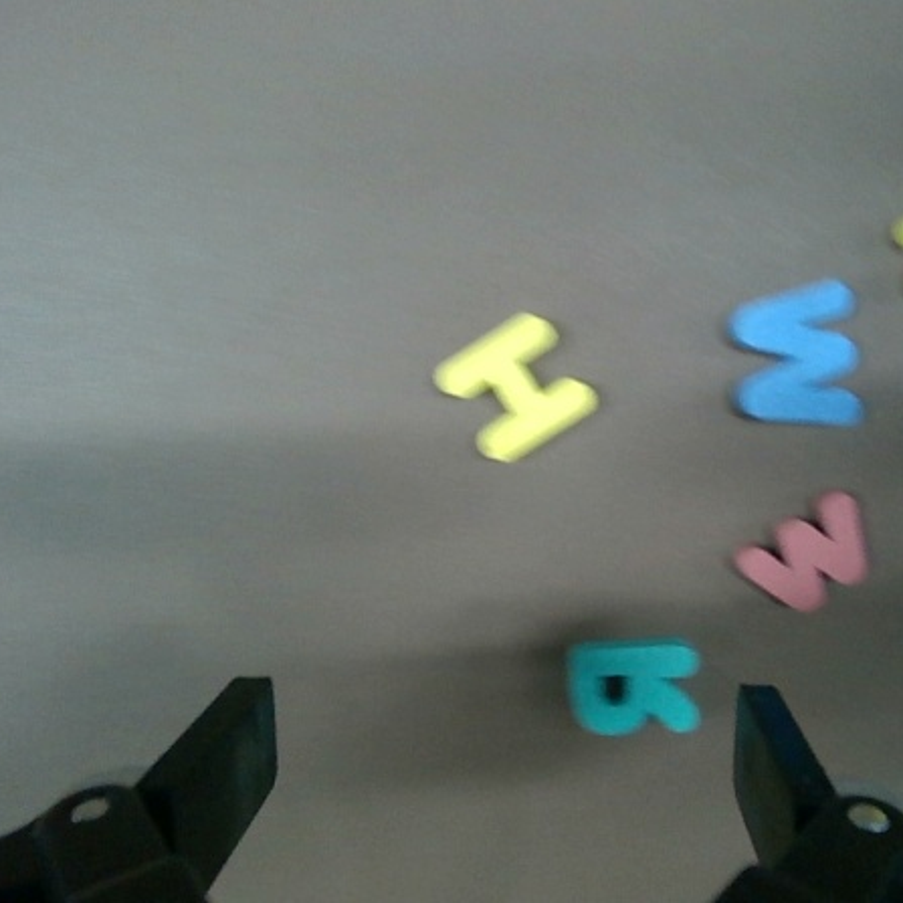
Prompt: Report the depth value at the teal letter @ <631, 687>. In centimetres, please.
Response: Approximately 21.2 centimetres.

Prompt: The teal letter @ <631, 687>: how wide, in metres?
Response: Approximately 0.030 metres.

